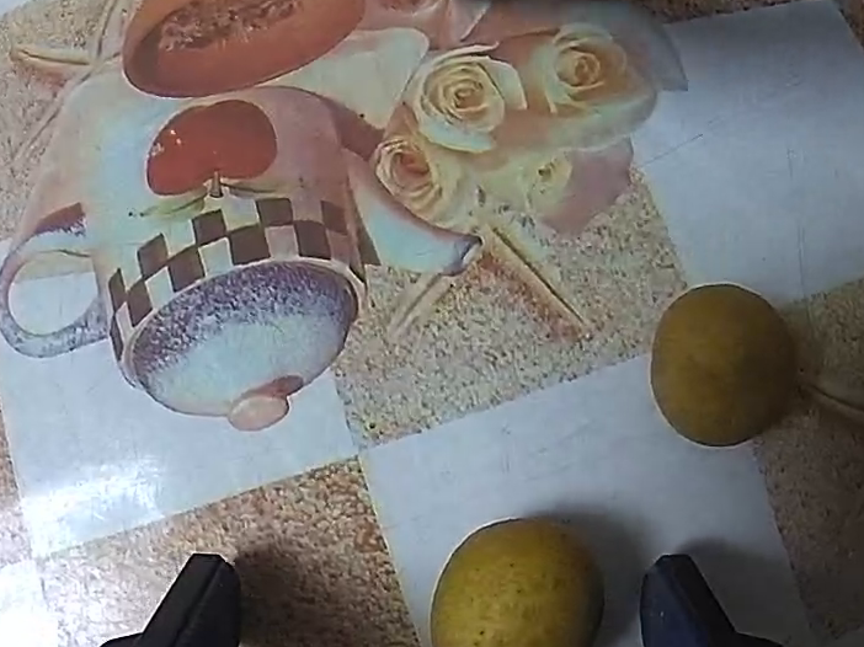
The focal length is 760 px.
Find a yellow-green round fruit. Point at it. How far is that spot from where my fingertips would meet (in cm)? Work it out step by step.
Where the fingertips would meet: at (437, 566), depth ≈ 13.1 cm
Yellow-green round fruit: at (517, 603), depth ≈ 10.1 cm
Ahead = object depth − fingertip depth = 10.1 − 13.1 = -3.0 cm
Right of the fingertips ≈ 1.1 cm
Down from the fingertips ≈ -0.2 cm
Straight-line distance = √(ahead² + right² + down²) = √((-3.0)² + 1.1² + (-0.2)²) = 3.2 cm
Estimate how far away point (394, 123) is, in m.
0.140
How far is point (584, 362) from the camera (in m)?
0.130
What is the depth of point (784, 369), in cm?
11.2
